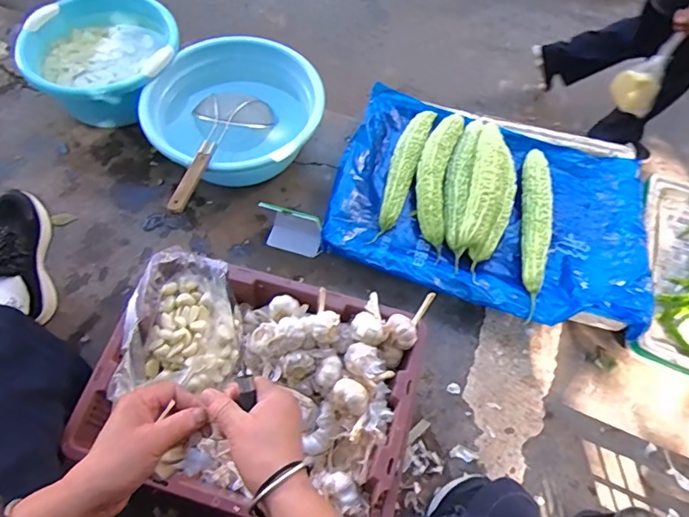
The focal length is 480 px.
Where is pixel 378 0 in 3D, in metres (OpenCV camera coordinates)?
(0.161, -1.222, 2.291)

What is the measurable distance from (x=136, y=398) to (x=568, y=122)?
2155 millimetres

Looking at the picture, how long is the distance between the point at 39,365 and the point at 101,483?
18.19 inches

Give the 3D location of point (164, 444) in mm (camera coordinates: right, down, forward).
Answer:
(-146, 151, 381)

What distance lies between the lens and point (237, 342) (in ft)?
2.598

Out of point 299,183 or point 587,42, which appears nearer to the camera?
point 299,183

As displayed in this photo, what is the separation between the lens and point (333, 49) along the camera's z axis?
2084 mm

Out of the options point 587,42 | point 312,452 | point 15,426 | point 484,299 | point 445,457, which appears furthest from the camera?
point 587,42

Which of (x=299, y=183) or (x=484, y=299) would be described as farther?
(x=299, y=183)

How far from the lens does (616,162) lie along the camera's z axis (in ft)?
3.575

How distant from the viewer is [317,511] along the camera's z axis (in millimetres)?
359

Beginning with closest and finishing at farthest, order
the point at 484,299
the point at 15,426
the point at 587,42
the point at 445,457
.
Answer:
the point at 15,426 → the point at 445,457 → the point at 484,299 → the point at 587,42

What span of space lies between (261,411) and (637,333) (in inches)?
29.33

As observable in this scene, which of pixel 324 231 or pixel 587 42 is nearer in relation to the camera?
pixel 324 231

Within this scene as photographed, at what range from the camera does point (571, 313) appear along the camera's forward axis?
34.53 inches

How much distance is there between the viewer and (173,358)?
0.757 meters

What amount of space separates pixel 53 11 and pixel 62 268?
0.568 m

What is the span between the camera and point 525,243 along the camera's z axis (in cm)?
94.9

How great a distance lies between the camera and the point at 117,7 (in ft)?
3.531

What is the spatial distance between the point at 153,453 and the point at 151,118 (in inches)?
31.34

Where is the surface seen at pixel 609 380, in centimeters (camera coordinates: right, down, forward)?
(48.4, 22.3, 90.9)

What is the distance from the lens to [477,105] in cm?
215.9

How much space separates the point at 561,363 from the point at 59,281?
97.9cm
